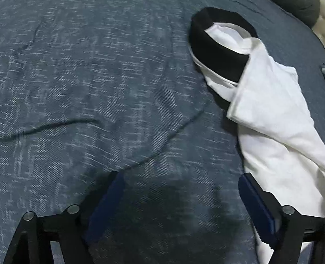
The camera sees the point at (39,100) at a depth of 5 inches.
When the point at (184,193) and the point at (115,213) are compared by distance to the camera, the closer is the point at (115,213).
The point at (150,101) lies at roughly 6 inches from the camera.
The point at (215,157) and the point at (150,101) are 3 inches apart.
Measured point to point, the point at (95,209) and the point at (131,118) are 4 inches apart.
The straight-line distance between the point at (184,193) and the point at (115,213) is 2 inches.
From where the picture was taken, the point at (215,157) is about 7 inches away.
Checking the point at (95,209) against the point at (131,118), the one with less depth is the point at (95,209).
